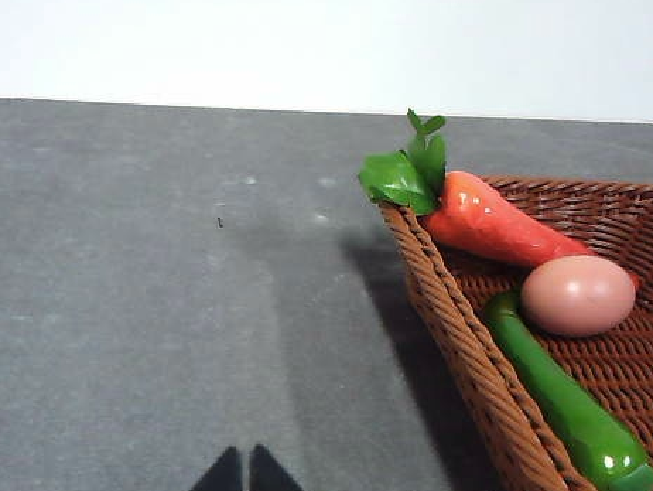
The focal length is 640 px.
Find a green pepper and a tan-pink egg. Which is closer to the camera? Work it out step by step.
Green pepper: at (566, 411), depth ≈ 26.0 cm
Tan-pink egg: at (578, 293), depth ≈ 33.3 cm
Depths: 26.0 < 33.3
Closer: green pepper
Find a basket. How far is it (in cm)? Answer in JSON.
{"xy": [532, 452], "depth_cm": 21.0}
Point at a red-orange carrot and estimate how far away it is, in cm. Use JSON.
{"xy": [506, 225], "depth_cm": 36.4}
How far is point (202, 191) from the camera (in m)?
0.524
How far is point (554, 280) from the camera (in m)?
0.340
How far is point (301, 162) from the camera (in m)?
0.594
